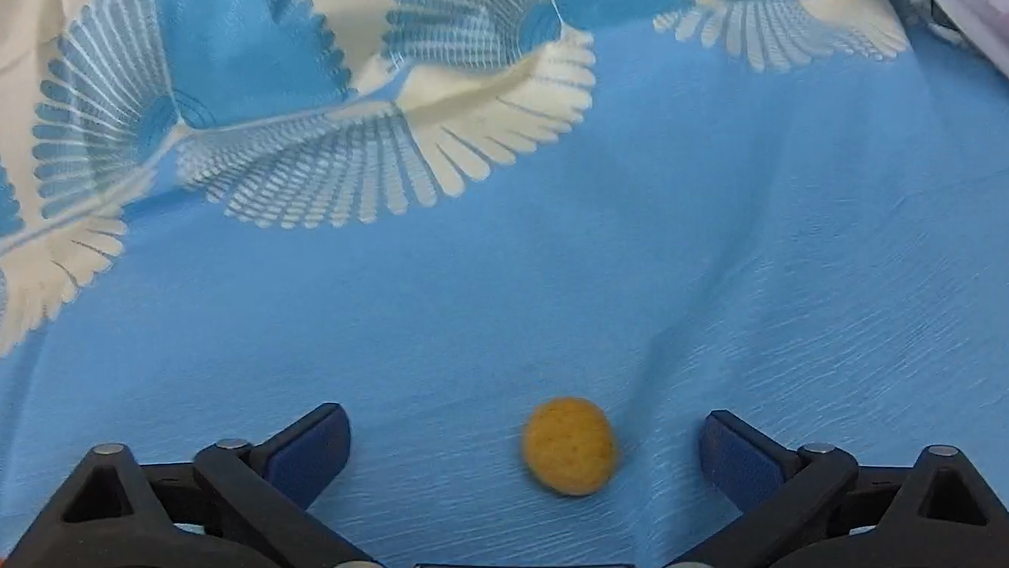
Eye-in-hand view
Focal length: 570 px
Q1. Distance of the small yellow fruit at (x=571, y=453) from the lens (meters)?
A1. 0.144 meters.

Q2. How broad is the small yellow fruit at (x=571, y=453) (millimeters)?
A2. 25 millimeters.

